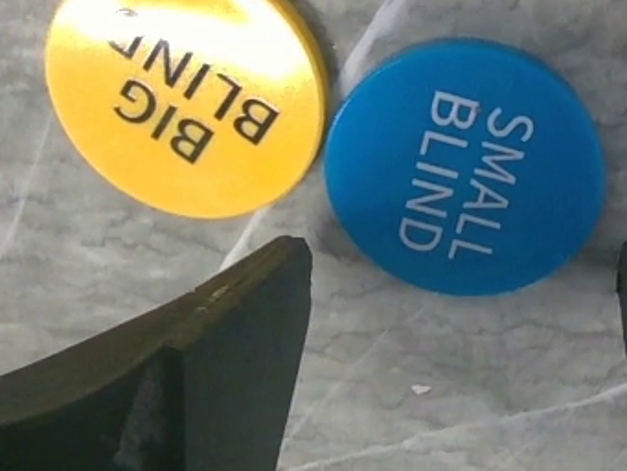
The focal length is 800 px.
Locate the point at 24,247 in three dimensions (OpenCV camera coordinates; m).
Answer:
(-0.058, 0.002, 0.183)

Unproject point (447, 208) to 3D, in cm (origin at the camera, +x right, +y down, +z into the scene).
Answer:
(2.4, -0.5, 14.4)

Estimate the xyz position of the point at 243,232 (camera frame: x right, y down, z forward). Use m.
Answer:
(-0.013, -0.001, 0.166)

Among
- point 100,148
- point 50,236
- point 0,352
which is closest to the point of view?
point 100,148

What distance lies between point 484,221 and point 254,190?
43 millimetres

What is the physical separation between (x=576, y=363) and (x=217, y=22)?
0.097 metres

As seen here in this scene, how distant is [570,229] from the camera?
13.9cm

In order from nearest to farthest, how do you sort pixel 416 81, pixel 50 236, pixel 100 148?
1. pixel 416 81
2. pixel 100 148
3. pixel 50 236

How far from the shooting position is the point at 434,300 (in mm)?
162

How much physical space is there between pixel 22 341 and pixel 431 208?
0.103 m

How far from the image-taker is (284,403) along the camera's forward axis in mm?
139

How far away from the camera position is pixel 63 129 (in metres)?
0.164

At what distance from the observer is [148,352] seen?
0.097m

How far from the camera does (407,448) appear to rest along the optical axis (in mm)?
186

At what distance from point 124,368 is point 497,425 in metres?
0.106

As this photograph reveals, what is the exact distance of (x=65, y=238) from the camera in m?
0.178

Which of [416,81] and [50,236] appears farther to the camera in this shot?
[50,236]

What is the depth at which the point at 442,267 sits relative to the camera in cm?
15.1

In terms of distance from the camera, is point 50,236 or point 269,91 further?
point 50,236

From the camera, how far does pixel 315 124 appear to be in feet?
0.469

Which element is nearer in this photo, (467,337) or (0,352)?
(467,337)

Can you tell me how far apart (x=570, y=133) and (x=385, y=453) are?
9.2 cm
